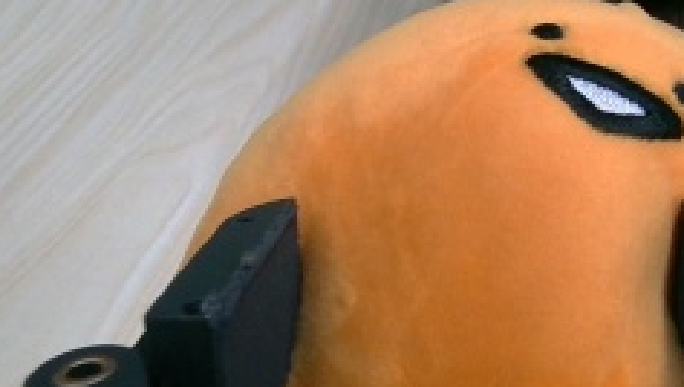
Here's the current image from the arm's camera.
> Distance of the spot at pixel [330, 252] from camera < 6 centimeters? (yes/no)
no
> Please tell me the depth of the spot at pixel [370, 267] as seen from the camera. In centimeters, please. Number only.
9.4
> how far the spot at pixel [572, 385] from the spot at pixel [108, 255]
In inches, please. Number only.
6.5
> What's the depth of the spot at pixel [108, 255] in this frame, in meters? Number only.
0.208
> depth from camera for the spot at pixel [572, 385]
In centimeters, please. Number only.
8.0
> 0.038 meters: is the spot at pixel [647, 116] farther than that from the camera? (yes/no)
yes
